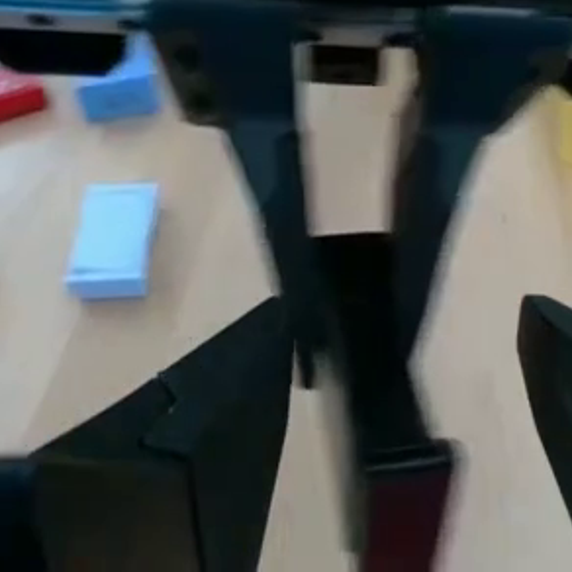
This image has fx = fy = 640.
From this photo, how wide is the blue block at <110, 255>?
3.7 cm.
